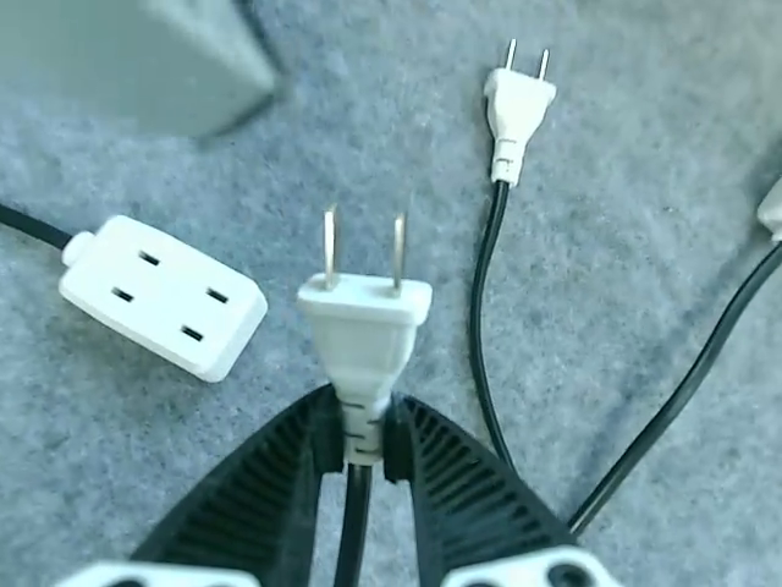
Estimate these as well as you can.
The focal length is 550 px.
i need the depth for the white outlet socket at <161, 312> 14.8 centimeters.
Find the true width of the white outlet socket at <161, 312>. 2.9 centimeters.
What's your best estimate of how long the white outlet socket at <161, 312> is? 5.7 centimeters.
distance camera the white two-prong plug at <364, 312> 9.7 centimeters.
